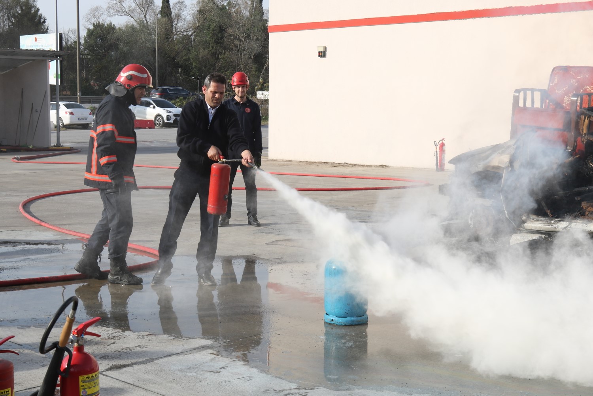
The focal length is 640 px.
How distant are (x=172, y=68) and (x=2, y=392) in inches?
2336

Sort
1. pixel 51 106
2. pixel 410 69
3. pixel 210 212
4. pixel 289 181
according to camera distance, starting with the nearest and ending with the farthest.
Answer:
pixel 210 212
pixel 289 181
pixel 410 69
pixel 51 106

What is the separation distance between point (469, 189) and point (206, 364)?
4809 mm

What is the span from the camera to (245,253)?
7340 mm

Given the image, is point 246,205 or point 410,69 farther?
point 410,69

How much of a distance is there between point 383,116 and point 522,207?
11097 millimetres

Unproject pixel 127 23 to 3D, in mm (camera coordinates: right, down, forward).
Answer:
(-16997, -17555, 64688)

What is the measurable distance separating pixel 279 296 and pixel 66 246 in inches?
126

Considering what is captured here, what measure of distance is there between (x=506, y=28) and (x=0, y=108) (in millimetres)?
17991

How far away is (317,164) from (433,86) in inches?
161

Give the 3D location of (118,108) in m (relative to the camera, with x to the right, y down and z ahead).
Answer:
(-1.62, -0.82, 5.85)

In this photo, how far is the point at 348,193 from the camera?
1230cm

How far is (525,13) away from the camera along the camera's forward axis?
15211 mm

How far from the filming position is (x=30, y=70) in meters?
22.4

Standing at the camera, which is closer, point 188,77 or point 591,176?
point 591,176

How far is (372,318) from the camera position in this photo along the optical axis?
5027mm

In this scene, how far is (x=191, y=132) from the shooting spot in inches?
238

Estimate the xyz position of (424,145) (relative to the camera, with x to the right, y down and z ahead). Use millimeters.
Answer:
(3417, -1395, 17094)

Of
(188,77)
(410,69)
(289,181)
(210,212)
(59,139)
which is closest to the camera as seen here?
(210,212)

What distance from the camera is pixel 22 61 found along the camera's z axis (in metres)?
22.1

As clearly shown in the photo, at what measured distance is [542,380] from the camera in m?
3.79

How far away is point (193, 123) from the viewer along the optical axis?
238 inches

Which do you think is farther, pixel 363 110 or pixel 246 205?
pixel 363 110
